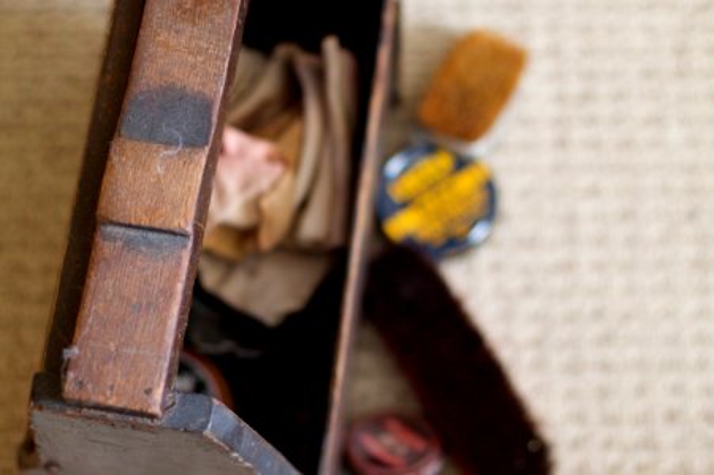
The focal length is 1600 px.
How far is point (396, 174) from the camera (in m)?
1.10
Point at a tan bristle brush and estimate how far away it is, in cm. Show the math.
Position in the image: (472, 86)
Edge pixels: (436, 133), (507, 40)
Size in the image = sqrt((507 - 436)**2 + (133 - 40)**2) = 117 px
Physical size ~ 8.1 cm
Distance = focal length * physical size / size in the image = 1600 * 8.1 / 117 = 110.8 cm
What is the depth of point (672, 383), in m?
1.06
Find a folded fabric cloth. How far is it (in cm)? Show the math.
Position in the image: (282, 179)
Edge pixels: (254, 312), (330, 37)
Size in the image = sqrt((330 - 254)**2 + (312 - 37)**2) = 285 px
Physical size ~ 18.3 cm
Distance = focal length * physical size / size in the image = 1600 * 18.3 / 285 = 102.7 cm
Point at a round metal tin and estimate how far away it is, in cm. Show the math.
Position in the image: (436, 200)
Edge pixels: (380, 184), (494, 217)
Size in the image = sqrt((494 - 380)**2 + (217 - 184)**2) = 119 px
Physical size ~ 8.1 cm
Distance = focal length * physical size / size in the image = 1600 * 8.1 / 119 = 108.9 cm
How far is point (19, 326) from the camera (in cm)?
102.5
